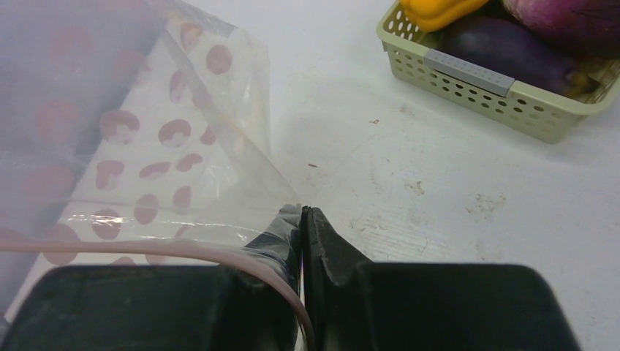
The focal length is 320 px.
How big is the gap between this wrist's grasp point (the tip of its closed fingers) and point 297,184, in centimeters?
24.1

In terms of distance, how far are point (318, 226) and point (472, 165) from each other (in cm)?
27.8

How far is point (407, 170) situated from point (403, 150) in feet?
0.080

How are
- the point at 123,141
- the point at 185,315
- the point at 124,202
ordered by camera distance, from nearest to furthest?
1. the point at 185,315
2. the point at 124,202
3. the point at 123,141

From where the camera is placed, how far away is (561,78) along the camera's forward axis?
28.5 cm

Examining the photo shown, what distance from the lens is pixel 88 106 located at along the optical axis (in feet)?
1.763

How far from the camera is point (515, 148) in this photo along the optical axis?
0.323 metres

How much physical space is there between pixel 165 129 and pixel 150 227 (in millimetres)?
160

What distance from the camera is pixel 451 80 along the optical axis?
32.3 cm

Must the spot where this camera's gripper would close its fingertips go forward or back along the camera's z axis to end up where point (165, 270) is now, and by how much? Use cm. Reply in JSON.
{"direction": "back", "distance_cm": 11.5}

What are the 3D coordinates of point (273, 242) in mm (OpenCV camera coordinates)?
(-10, 20, 96)

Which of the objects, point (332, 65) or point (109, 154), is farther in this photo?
point (109, 154)

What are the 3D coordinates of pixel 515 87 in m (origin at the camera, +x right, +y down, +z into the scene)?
(0.174, -0.073, 0.263)

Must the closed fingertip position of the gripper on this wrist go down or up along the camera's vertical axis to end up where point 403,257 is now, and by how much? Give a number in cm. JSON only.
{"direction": "down", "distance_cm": 6.5}

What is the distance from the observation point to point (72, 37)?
520 mm

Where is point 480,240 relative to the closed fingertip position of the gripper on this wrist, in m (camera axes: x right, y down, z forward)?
(0.170, 0.045, 0.155)

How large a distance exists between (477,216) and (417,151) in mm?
91

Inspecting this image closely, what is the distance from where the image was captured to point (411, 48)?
308 mm

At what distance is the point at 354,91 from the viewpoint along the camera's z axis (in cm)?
41.0

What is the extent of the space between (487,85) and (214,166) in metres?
0.346

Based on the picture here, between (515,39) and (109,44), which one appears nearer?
(515,39)

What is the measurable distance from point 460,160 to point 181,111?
1.354 feet

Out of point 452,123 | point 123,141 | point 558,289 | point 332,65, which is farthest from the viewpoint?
point 123,141

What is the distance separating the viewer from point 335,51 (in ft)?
1.451

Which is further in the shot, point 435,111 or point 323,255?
point 435,111

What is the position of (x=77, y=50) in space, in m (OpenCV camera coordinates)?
(-0.386, -0.209, 0.526)

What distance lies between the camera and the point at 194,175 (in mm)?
457
